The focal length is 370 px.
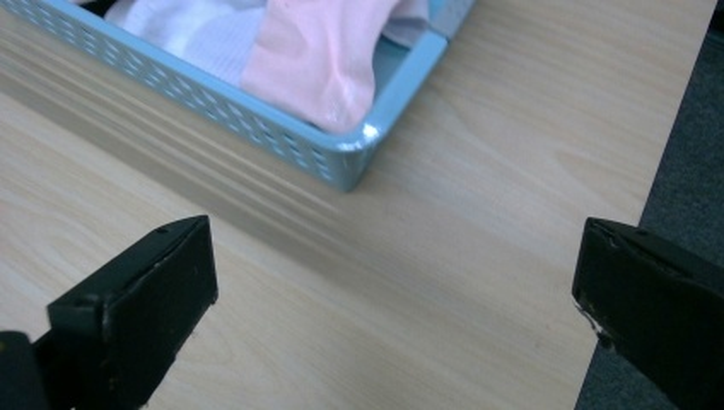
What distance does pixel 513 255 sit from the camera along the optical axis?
206 millimetres

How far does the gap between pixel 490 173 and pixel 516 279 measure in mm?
62

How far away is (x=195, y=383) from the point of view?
0.19 metres

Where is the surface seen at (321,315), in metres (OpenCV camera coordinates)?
(-0.021, 0.059, 0.197)

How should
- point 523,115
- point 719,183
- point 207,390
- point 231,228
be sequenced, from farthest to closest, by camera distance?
point 719,183, point 523,115, point 231,228, point 207,390

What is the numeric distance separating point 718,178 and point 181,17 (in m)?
1.12

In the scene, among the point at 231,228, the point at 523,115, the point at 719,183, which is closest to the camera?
the point at 231,228

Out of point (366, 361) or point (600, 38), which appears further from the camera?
point (600, 38)

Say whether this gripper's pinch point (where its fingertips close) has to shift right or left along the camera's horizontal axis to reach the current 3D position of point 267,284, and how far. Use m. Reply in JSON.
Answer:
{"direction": "left", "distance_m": 0.060}

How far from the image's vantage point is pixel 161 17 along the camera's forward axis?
0.23m

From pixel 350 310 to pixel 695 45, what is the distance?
0.932 feet

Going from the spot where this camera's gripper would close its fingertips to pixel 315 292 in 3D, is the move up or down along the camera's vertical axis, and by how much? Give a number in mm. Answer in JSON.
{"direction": "down", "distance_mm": 41}

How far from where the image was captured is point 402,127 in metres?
0.23

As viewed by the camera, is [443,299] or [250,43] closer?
[443,299]

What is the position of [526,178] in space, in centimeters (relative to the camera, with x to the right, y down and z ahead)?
(9.8, -1.5, 21.8)

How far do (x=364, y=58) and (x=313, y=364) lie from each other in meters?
0.16

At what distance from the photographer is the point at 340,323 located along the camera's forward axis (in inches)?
7.70

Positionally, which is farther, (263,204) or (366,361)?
(263,204)

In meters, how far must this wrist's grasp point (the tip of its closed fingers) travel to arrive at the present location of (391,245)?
0.10

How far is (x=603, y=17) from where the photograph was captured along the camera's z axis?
9.90 inches

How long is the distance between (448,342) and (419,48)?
0.15 m

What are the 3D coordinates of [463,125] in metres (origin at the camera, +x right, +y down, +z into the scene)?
(0.063, -0.049, 0.228)

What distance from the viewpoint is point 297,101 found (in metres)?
0.20

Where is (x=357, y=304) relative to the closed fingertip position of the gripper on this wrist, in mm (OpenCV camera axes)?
(-11, 47, 86)

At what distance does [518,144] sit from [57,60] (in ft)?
0.99

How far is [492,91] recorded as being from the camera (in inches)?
9.25

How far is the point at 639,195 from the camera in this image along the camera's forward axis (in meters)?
0.21
